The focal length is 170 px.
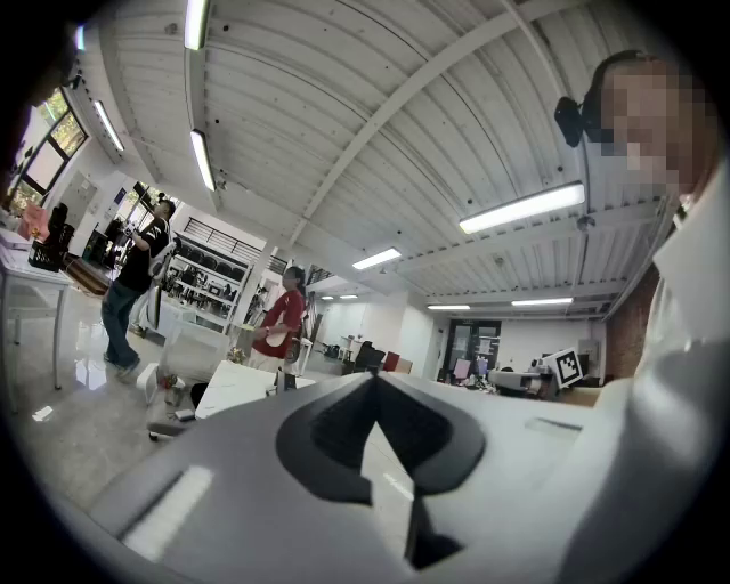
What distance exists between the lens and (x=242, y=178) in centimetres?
214.2

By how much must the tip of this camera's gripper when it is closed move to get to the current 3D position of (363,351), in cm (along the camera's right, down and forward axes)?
(-10.3, 165.9, 449.1)

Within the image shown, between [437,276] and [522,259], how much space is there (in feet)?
5.900

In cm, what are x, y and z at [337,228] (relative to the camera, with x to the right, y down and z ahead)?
(-54.1, -112.9, 300.4)

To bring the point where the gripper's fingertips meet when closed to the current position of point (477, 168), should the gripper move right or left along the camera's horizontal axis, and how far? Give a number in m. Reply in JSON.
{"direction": "right", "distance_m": 1.061}

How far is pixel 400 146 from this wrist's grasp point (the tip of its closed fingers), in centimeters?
191.2

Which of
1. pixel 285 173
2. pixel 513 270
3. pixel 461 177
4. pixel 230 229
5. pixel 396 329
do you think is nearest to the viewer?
pixel 461 177

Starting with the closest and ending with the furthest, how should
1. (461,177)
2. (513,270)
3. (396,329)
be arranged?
(461,177) < (513,270) < (396,329)

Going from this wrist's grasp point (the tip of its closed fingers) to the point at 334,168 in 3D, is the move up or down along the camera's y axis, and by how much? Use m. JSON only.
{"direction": "up", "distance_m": 1.329}

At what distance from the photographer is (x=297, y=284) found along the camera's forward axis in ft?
5.746

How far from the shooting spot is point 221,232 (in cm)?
672.5

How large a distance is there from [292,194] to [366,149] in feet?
4.840

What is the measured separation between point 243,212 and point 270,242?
0.929 m

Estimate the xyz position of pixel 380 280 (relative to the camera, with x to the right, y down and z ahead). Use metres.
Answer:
(0.390, -0.295, 4.849)

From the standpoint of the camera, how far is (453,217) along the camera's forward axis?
198.8 cm

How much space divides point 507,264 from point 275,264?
10.059m

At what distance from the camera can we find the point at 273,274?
337.82 inches

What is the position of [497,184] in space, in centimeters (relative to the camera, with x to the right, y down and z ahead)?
(134.1, -108.8, 133.3)

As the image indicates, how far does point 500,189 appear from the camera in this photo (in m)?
1.376

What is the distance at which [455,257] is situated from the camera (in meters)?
2.506

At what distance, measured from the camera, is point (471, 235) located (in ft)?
7.109

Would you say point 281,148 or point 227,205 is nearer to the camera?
point 281,148

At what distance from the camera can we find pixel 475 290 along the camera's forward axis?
3737 mm

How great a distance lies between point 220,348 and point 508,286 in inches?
182.39

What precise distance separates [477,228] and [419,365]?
453.7cm

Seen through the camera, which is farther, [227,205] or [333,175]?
[227,205]

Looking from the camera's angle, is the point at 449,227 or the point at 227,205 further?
the point at 227,205
